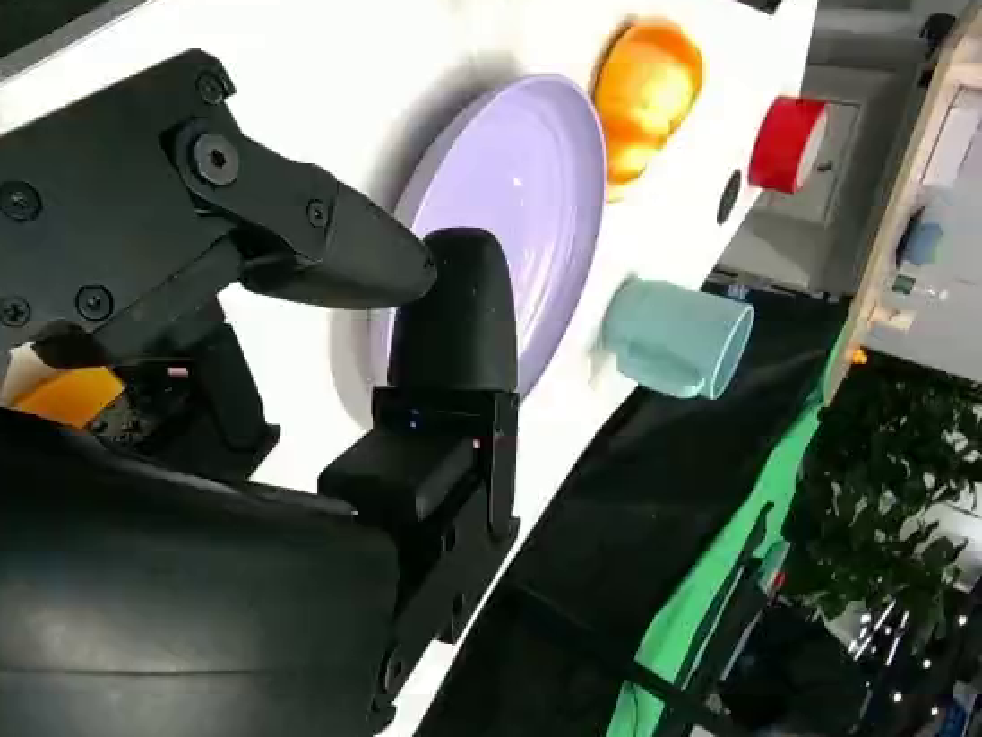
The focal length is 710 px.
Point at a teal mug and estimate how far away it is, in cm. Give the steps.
Position in the image: (678, 341)
Opposite edges: (605, 322), (740, 358)
Apparent span = √((740 - 605)² + (358 - 322)²) = 140 px
Real span ≈ 11.2 cm
Distance = focal length · real span / apparent span = 710 · 11.2 / 140 = 56.8 cm
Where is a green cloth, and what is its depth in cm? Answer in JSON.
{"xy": [672, 630], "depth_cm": 92.5}
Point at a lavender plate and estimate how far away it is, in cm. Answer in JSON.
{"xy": [518, 167], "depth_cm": 36.0}
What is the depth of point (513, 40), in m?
0.33
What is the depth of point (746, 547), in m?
1.16
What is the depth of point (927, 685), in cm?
485.4
